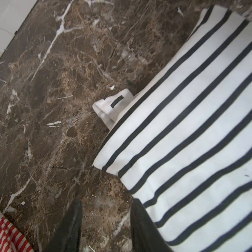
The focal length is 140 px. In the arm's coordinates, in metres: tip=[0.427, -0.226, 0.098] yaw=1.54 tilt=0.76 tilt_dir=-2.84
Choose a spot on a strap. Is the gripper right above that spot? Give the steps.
Strap: at (113, 104)
Spot straight below the gripper: (125, 187)
Offset right in the picture ≈ -0.007 m
Offset up in the picture ≈ 0.093 m
Picture right, in the arm's axes = (cos(yaw), sin(yaw)) = (cos(1.54), sin(1.54)) = (0.031, 1.000)
Picture up, in the arm's axes = (-sin(yaw), cos(yaw)) = (-1.000, 0.031)
Move = offset right * picture right + offset up * picture up = -0.007 * (0.031, 1.000) + 0.093 * (-1.000, 0.031) = (-0.093, -0.004) m
Goal = tip + move = (0.427, -0.226) + (-0.093, -0.004) = (0.334, -0.230) m
Length of the move = sqrt((-0.093)^2 + (-0.004)^2) = 0.093 m
Lined up (within 0.02 m)? 0.093 >= 0.02, so no
